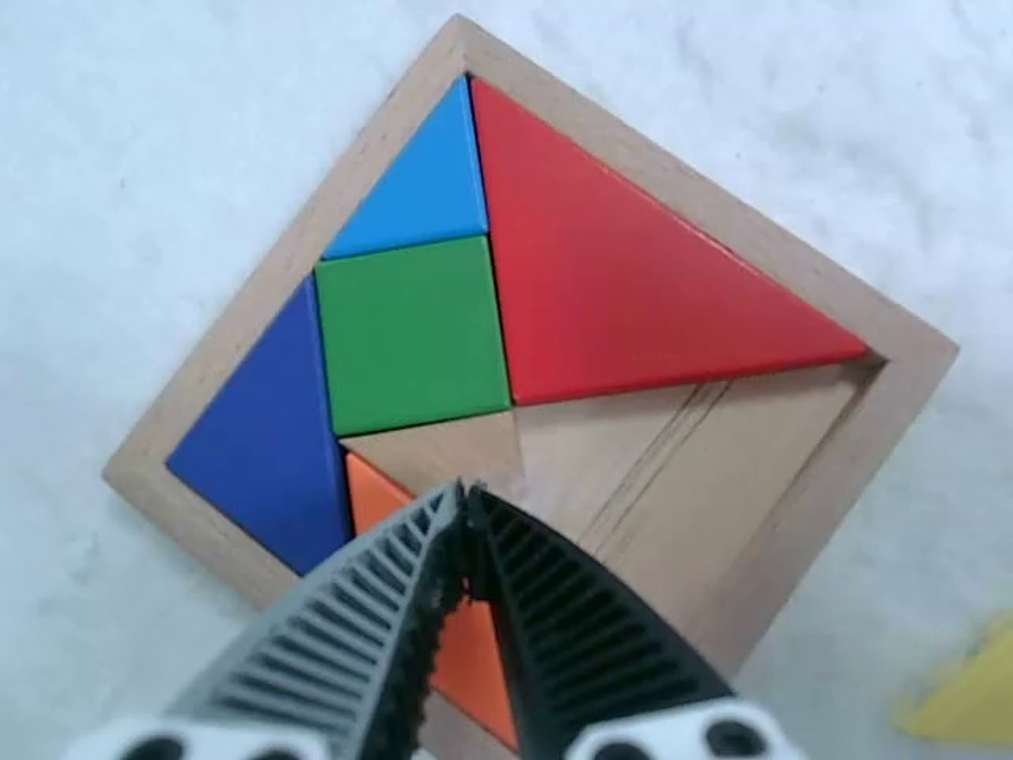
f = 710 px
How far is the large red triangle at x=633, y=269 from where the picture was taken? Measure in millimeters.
140 mm
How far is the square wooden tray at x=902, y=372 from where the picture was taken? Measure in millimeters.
137 mm
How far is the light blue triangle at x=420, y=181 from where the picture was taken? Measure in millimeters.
144 mm
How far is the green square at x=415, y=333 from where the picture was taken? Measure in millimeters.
141 mm
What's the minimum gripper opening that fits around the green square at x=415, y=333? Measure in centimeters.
3.5 cm
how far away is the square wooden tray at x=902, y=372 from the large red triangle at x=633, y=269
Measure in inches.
2.1 in
